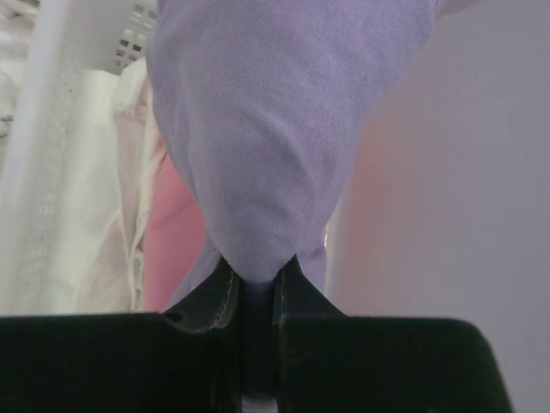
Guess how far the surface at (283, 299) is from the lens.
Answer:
8.6 centimetres
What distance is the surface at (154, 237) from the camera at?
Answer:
26.1 centimetres
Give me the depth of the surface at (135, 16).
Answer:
25.0 centimetres
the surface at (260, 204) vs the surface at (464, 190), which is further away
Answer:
the surface at (464, 190)
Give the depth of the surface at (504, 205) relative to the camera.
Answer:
22.5 centimetres
